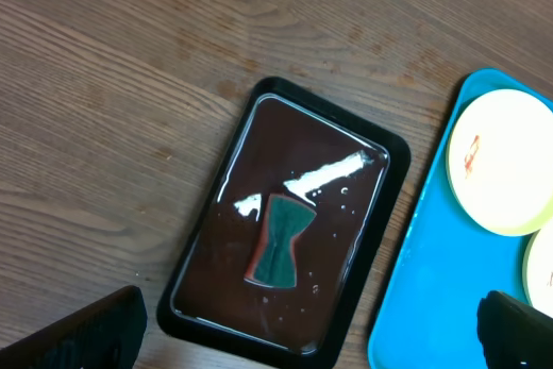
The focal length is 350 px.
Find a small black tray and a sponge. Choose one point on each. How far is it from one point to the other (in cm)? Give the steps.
Small black tray: at (201, 331), depth ≈ 35.1 cm
Sponge: at (288, 215), depth ≈ 38.2 cm
Offset in the image plane ≈ 14.5 cm
Depth offset = 38.2 − 35.1 = 3.1 cm
Straight-line distance = √(offset in the image plane² + depth offset²) = √(14.5² + 3.1²) = 14.8 cm
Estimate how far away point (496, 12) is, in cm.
46.5
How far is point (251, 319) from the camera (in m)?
0.369
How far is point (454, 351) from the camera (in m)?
0.429
